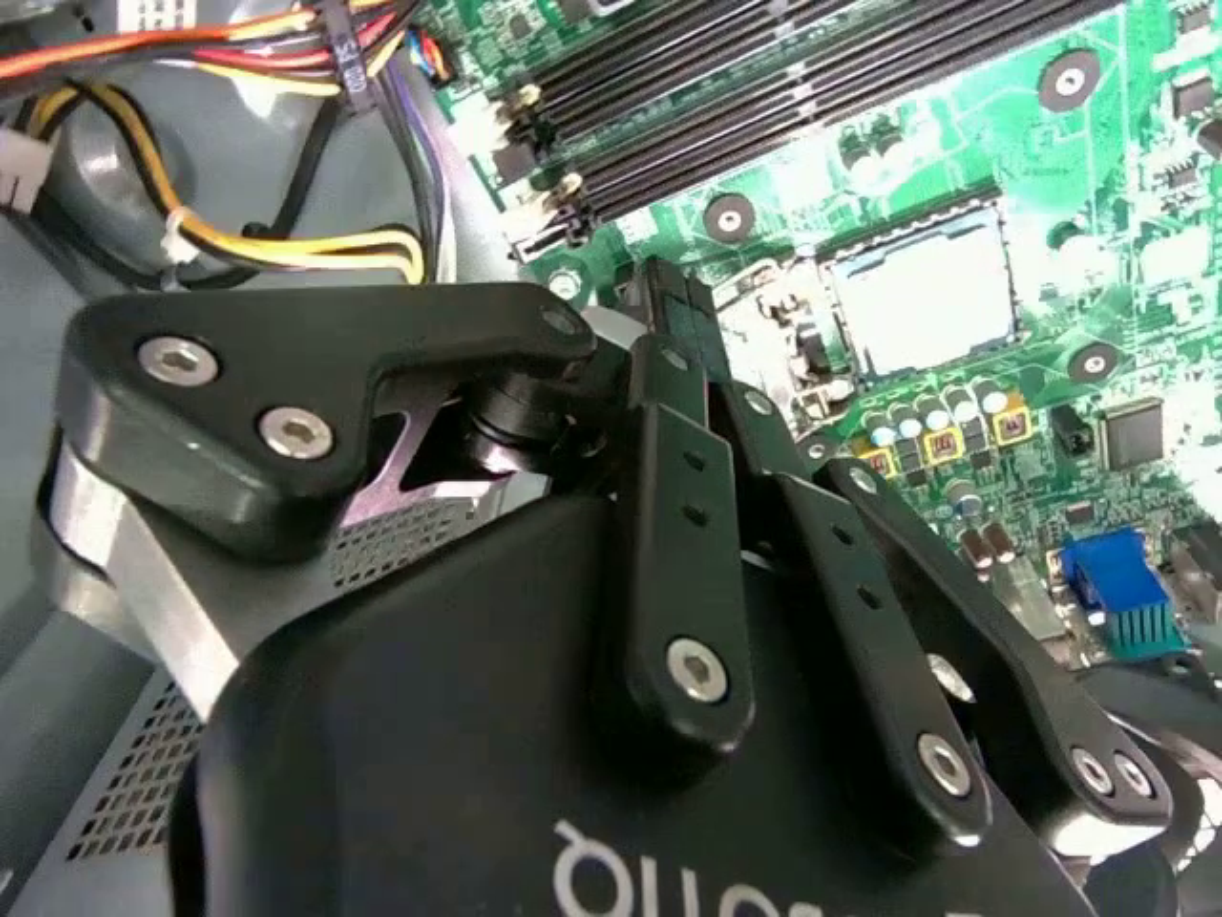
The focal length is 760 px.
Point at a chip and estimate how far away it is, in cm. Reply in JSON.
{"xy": [1135, 425], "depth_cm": 20.6}
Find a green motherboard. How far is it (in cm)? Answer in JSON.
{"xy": [995, 237], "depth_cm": 17.4}
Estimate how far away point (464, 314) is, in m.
0.107
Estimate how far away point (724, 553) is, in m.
0.085
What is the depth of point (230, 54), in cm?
12.4
